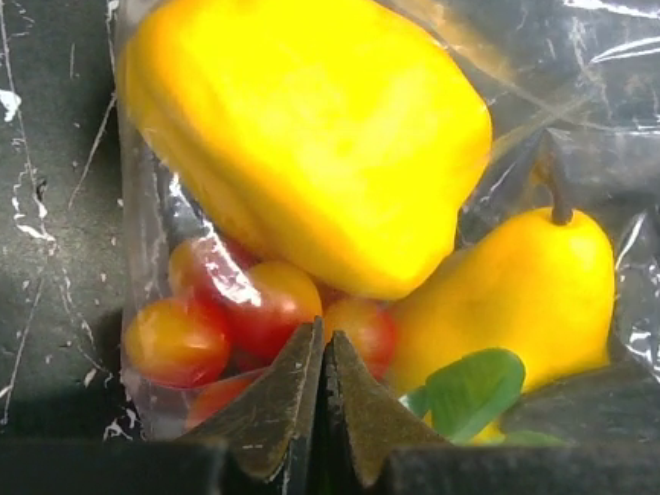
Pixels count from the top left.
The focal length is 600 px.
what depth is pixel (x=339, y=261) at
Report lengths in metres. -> 0.134 metres
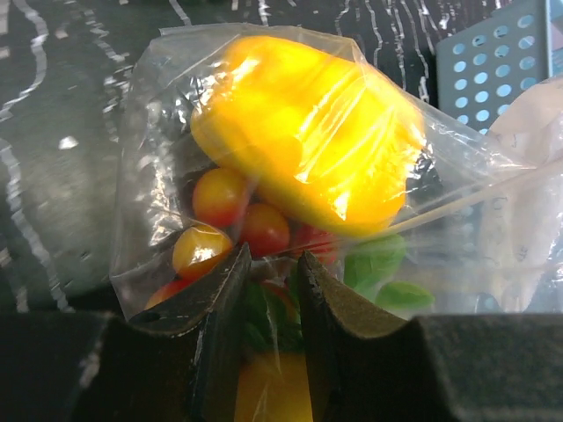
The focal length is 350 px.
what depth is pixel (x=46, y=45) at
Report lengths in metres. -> 0.121 metres
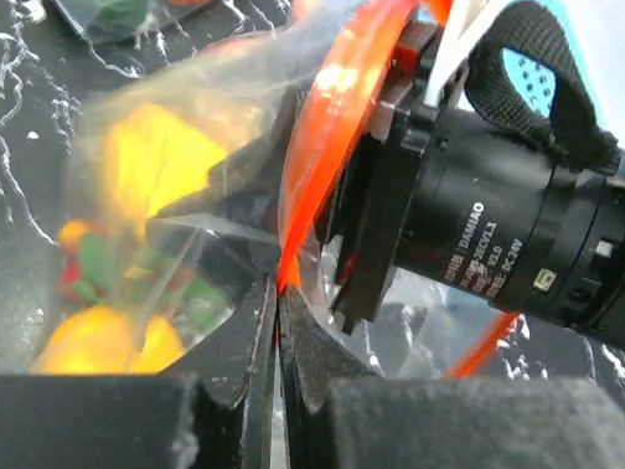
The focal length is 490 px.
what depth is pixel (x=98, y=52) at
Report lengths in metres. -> 0.346 metres
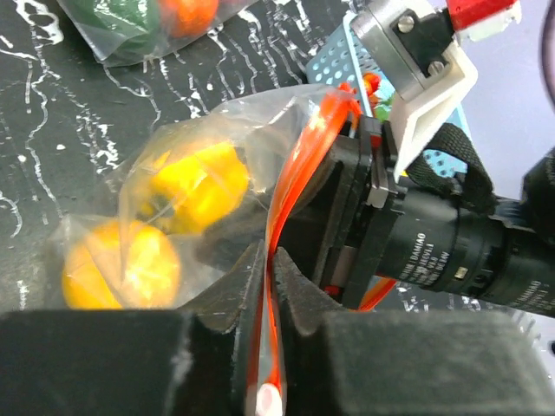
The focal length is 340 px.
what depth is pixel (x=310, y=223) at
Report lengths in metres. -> 0.159 metres
